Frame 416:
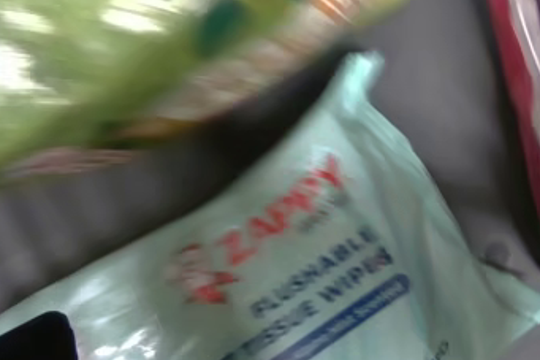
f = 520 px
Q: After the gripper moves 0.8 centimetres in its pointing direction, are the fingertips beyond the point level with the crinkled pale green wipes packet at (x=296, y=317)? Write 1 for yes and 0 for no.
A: 0
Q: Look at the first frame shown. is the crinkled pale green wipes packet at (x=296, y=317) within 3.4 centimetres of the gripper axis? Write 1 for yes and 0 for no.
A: 1
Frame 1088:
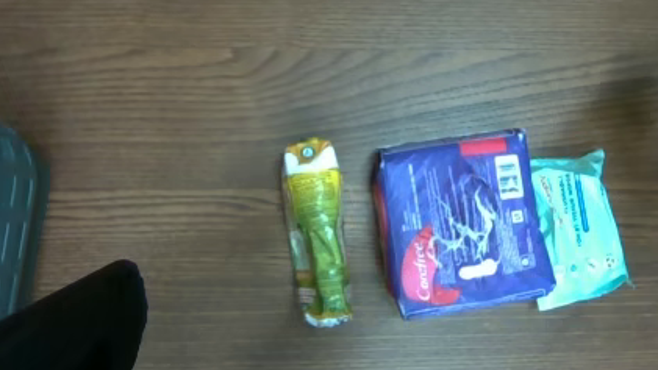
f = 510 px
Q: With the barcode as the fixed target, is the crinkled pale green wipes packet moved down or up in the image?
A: Up.
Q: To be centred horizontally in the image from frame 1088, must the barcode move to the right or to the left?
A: Left.
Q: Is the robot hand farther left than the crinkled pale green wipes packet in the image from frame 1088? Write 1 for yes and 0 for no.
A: 1
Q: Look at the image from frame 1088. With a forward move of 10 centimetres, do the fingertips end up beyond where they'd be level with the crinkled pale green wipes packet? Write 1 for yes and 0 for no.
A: 0
